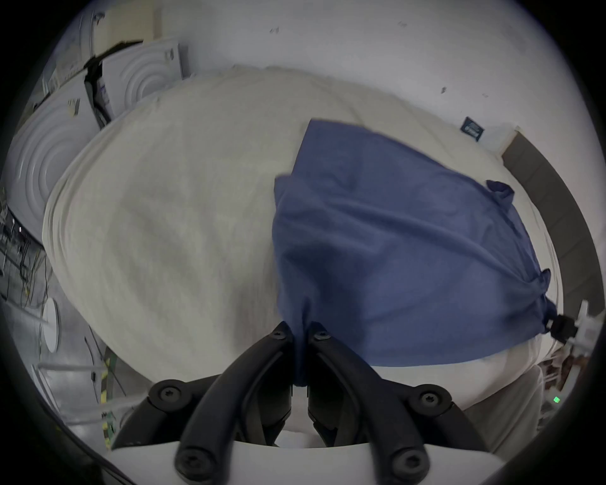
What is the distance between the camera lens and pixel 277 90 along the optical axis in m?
0.346

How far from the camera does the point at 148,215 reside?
14.2cm

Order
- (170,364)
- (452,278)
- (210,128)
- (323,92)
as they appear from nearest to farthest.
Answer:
(170,364)
(452,278)
(210,128)
(323,92)

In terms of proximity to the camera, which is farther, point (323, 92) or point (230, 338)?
point (323, 92)

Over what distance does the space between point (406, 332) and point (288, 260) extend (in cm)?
12.8

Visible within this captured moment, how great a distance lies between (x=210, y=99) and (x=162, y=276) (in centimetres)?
43.1

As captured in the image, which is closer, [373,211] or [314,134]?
[373,211]

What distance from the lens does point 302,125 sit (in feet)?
0.827

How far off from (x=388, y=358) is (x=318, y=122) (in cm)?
34.7

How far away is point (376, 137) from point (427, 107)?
0.927 m

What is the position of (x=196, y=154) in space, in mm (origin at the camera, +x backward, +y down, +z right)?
(-193, -118, -142)

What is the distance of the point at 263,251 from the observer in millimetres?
143

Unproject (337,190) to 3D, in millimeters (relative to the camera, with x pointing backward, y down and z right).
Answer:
(-204, -62, 41)

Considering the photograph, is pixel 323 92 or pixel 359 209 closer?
pixel 359 209

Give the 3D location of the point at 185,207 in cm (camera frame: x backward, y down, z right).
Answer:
(-15.3, -3.6, -11.7)

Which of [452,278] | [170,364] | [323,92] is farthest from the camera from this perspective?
[323,92]

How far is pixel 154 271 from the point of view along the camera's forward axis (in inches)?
4.69

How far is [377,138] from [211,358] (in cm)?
39.1

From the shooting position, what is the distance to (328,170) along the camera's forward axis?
0.220 m

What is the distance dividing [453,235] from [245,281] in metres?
0.250

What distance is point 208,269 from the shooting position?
0.421 feet

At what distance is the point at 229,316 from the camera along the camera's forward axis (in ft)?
0.378

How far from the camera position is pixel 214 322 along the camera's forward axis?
0.111 m
